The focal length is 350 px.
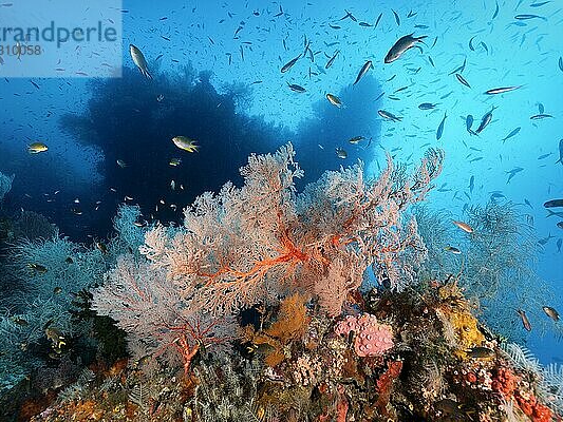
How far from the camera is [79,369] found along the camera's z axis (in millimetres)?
6545

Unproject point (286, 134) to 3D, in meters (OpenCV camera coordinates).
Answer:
(0.34, -4.93, 22.50)

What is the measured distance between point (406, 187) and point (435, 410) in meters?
2.53

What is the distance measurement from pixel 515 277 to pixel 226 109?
1717cm

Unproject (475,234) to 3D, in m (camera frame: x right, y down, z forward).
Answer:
(4.87, 0.60, 8.79)

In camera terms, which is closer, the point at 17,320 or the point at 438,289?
the point at 438,289

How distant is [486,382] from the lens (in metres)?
3.55

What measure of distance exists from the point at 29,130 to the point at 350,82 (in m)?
55.3

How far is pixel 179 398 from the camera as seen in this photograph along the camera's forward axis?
4178 mm

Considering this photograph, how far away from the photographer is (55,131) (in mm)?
48634

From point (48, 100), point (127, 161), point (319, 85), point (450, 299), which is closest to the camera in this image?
point (450, 299)

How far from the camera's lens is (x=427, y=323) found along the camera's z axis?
14.0ft

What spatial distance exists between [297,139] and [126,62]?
1413 cm

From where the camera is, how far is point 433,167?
454 cm

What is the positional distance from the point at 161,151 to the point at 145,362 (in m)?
16.4

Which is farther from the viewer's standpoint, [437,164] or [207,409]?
[437,164]

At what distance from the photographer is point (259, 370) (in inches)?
172

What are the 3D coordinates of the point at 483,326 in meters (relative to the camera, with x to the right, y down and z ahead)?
(2.62, 1.50, 4.56)

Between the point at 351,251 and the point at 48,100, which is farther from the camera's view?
the point at 48,100

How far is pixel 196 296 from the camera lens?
13.5 feet

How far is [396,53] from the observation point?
6.77m

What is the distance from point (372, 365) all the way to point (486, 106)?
53687 mm

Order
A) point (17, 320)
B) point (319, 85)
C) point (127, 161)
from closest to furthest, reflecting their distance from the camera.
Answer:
point (17, 320) → point (127, 161) → point (319, 85)
